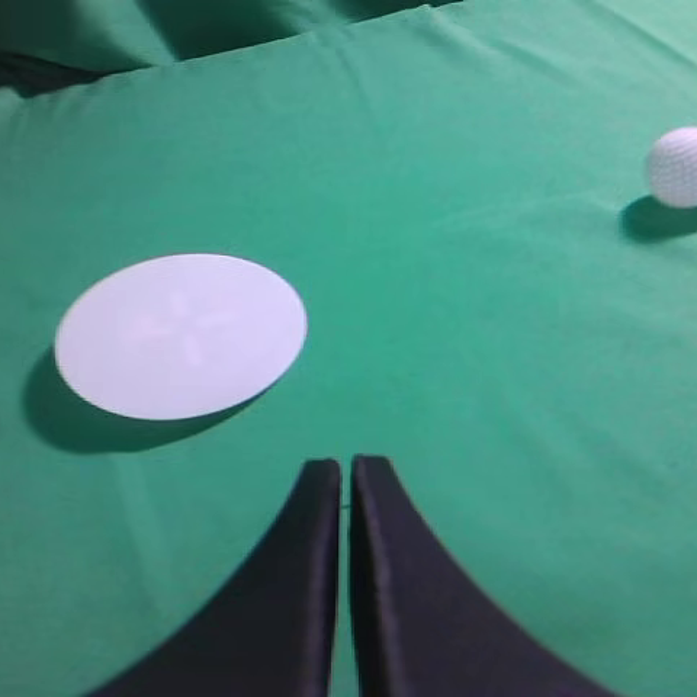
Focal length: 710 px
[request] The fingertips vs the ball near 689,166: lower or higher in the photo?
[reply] lower
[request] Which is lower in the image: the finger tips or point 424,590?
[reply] point 424,590
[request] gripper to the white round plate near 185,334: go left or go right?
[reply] left
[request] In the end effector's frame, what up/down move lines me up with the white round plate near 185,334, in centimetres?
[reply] down 5.7 centimetres
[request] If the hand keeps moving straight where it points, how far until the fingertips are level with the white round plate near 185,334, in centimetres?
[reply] 22.3 centimetres
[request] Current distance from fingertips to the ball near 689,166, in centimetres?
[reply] 31.1 centimetres
